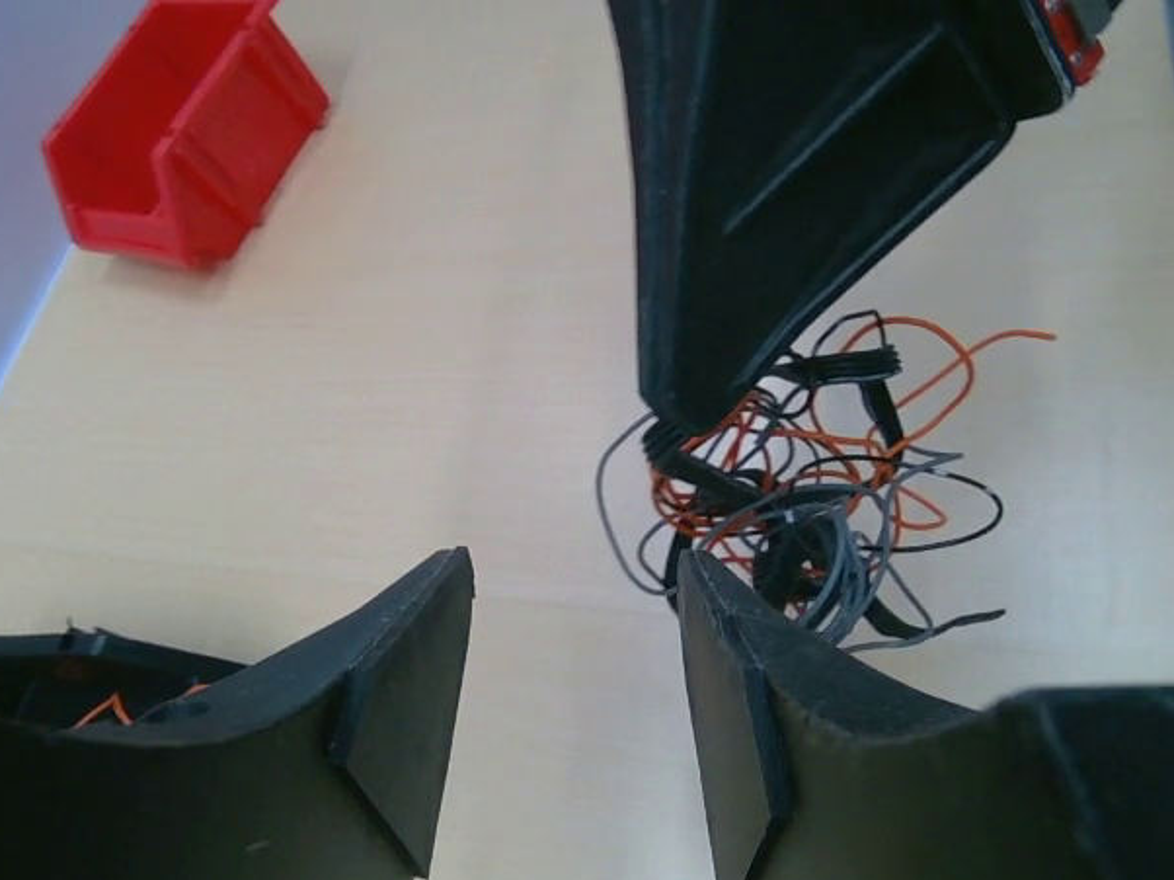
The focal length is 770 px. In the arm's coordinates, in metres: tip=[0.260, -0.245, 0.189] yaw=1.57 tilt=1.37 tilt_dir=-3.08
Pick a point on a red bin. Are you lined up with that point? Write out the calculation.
Red bin: pixel (174, 147)
Going straight down, the gripper lands at: (726, 716)
Offset right in the image: about -0.284 m
Offset up in the image: about 0.325 m
Image right, in the arm's axes = (cos(yaw), sin(yaw)) = (cos(1.57), sin(1.57)) = (0.001, 1.000)
Image up, in the arm's axes = (-sin(yaw), cos(yaw)) = (-1.000, 0.001)
Move = offset right * image right + offset up * image up = -0.284 * (0.001, 1.000) + 0.325 * (-1.000, 0.001) = (-0.325, -0.284) m
Goal = tip + move = (0.260, -0.245) + (-0.325, -0.284) = (-0.065, -0.529) m
Length of the move = sqrt((-0.325)^2 + (-0.284)^2) = 0.432 m
Lined up (within 0.02 m)? 0.432 >= 0.02, so no
